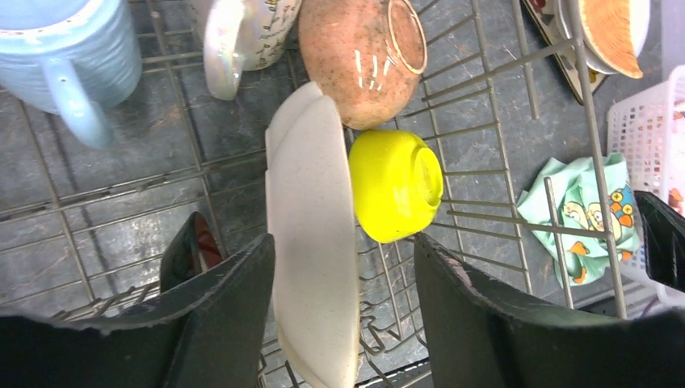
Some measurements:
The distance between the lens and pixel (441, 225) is 17.5 inches.
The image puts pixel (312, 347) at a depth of 6.3 inches.
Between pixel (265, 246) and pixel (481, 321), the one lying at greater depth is pixel (265, 246).
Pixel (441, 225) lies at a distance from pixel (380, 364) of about 7.5 inches.
